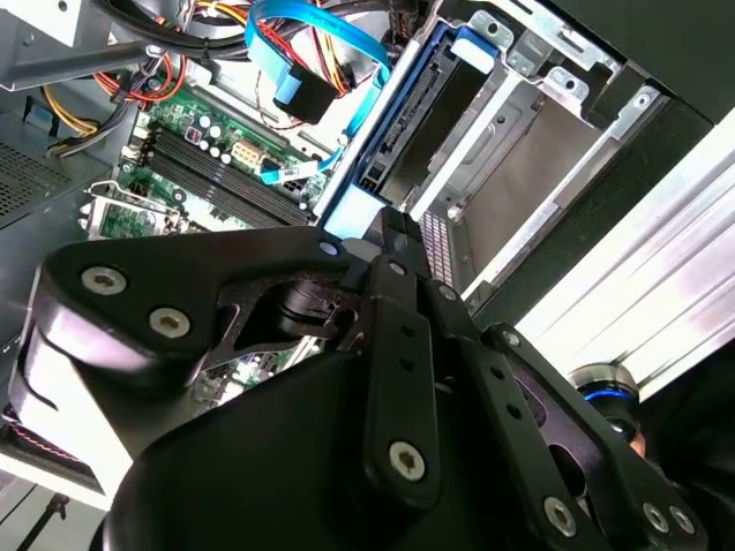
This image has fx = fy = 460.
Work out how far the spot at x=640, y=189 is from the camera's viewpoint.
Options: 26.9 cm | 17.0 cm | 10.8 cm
17.0 cm

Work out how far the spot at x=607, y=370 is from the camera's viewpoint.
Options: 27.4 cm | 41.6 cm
41.6 cm

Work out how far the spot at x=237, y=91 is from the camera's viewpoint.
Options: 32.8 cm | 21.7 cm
32.8 cm

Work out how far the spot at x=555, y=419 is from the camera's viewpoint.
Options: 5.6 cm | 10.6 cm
10.6 cm

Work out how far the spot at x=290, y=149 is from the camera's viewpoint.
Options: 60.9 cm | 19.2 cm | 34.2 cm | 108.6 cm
34.2 cm

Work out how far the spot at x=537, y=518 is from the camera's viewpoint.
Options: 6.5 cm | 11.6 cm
6.5 cm

